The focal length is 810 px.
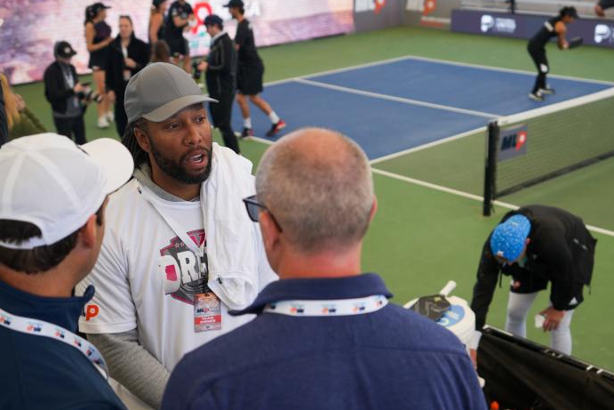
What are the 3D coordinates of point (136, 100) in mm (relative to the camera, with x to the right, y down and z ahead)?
(-783, -477, 3731)

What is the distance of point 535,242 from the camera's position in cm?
582

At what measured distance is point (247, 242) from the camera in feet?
11.5

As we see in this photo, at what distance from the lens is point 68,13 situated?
19356 mm

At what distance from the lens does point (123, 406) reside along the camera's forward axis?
85.8 inches

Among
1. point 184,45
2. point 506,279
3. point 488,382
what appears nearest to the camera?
point 488,382

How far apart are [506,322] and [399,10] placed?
20.3 metres

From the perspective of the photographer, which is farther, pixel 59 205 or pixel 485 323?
pixel 485 323

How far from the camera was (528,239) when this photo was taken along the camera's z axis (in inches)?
229

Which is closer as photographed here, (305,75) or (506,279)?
(506,279)

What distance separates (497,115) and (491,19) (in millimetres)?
9462

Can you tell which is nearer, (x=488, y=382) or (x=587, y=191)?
(x=488, y=382)

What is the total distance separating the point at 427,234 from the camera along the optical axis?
934cm

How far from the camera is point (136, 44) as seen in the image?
12.3 metres

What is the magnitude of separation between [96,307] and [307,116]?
11610 mm

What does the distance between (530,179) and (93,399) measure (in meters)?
9.40

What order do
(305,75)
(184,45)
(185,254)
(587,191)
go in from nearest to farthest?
(185,254) → (587,191) → (184,45) → (305,75)

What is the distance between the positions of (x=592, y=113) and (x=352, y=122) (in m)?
4.04

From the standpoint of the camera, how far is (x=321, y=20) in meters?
24.0

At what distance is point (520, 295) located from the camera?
21.2ft

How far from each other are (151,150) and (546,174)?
818 cm

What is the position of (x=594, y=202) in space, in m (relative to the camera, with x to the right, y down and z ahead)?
(3.56, -0.03, 10.14)

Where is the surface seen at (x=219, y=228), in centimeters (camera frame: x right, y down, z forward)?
(-38, 10, 349)
